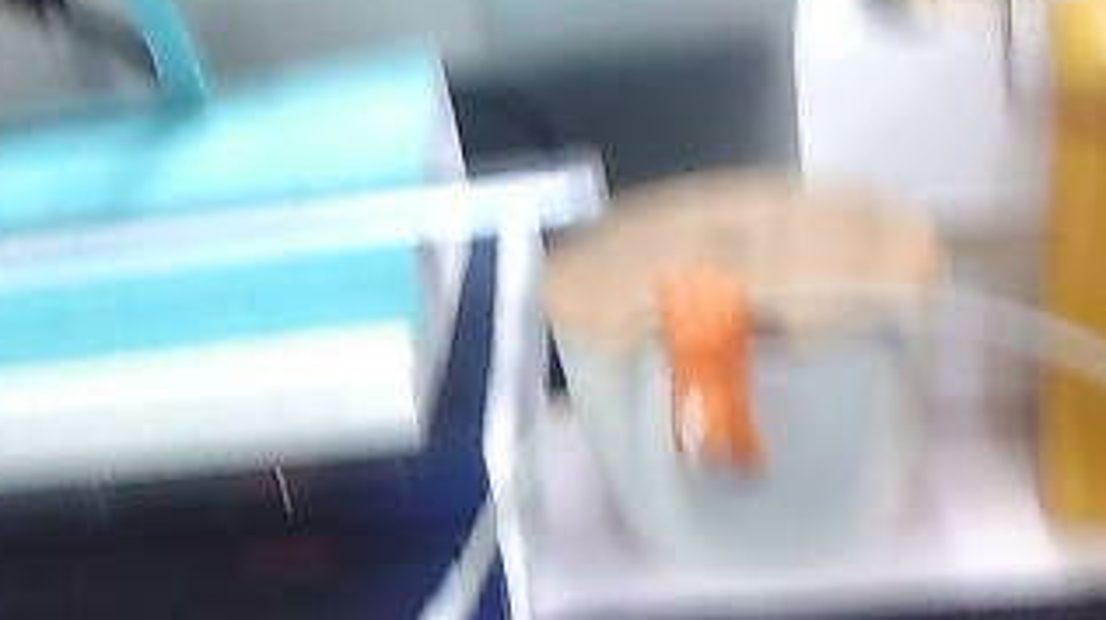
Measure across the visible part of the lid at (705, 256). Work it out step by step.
Actual size ~ 9.8 cm
Opposite edges: (547, 270), (934, 237)
Apparent size = sqrt((934 - 547)**2 + (270 - 237)**2) = 388 px
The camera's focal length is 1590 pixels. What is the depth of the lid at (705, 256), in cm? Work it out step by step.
Distance = focal length * actual size / apparent size = 1590 * 9.8 / 388 = 40.2 cm
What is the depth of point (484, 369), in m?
0.44
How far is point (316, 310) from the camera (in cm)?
42.0
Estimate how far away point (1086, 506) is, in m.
0.41
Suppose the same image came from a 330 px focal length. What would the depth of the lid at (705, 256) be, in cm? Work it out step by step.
Distance = focal length * actual size / apparent size = 330 * 9.8 / 388 = 8.3 cm
